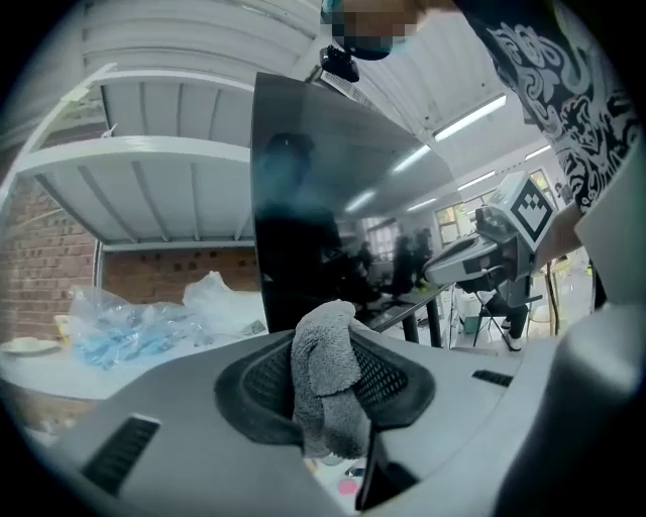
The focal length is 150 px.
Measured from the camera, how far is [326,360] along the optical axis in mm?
91

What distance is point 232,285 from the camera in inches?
30.90

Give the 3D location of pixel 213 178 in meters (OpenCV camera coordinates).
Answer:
(-0.289, -0.206, 0.334)

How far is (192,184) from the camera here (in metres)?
0.331

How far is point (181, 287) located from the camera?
616mm

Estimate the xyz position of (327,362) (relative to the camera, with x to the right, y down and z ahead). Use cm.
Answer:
(0.4, 7.3, 9.1)

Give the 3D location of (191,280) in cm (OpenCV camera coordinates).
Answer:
(-68.2, 13.4, 65.3)

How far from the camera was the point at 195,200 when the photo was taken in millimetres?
409

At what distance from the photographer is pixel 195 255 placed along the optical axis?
695 mm

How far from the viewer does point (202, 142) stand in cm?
24.6

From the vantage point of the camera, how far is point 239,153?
0.289 meters

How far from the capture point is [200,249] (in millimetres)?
718
